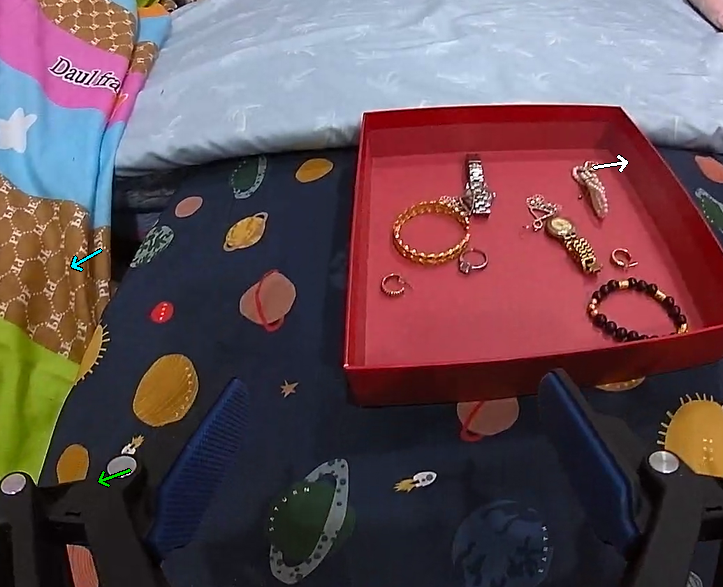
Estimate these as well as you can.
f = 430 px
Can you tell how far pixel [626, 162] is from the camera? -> I'd estimate 0.321 metres.
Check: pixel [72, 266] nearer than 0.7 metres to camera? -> Yes
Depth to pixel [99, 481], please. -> Approximately 0.070 metres.
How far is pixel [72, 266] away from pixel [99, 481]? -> Somewhere around 0.347 metres.
